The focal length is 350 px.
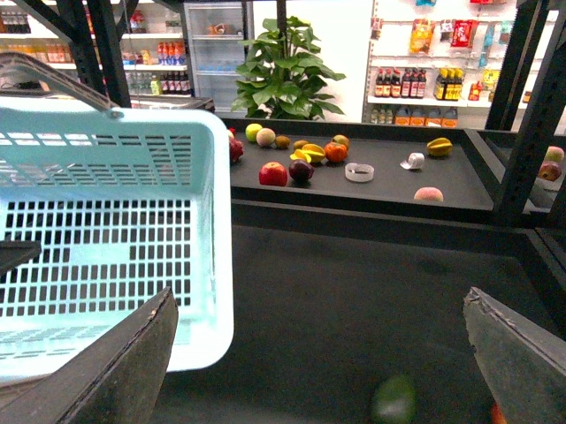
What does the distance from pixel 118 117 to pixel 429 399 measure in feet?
1.854

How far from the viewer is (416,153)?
1.402 meters

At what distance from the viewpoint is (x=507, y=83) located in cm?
151.0

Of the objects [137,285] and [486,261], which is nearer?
[137,285]

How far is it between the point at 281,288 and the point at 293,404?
25.3 cm

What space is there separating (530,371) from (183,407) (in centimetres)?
55.3

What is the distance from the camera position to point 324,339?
62.5cm

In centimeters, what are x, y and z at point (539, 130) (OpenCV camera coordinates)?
(53.1, -17.9, 72.1)

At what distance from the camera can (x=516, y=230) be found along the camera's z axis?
0.804m

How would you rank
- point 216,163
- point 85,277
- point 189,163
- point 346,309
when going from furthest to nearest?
point 346,309 → point 85,277 → point 189,163 → point 216,163

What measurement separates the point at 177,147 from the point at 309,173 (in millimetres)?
812

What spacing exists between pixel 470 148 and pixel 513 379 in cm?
141.5

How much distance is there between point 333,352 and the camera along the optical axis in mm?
603

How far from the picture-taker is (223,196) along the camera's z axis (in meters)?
0.333

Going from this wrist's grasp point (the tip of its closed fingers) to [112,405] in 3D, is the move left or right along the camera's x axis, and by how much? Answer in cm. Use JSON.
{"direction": "left", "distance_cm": 4.2}

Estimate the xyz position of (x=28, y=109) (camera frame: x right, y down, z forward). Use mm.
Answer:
(-240, -100, 328)

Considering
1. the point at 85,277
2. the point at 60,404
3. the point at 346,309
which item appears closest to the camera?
the point at 60,404

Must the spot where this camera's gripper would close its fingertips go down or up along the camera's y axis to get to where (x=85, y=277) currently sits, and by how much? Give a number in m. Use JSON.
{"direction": "down", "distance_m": 0.064}

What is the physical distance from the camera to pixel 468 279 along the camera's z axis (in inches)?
29.85

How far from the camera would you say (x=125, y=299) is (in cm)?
48.5

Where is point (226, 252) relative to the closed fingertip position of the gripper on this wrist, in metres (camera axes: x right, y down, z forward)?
(-0.059, 0.010, 0.219)

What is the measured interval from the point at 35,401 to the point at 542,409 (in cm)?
9.9

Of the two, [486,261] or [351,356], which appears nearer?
[351,356]

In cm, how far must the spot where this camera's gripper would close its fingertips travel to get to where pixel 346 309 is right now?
62.0

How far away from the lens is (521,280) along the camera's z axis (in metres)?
0.754

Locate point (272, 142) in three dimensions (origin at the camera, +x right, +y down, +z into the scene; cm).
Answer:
(-4.4, -31.1, 148.3)

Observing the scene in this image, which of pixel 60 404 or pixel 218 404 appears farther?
pixel 218 404
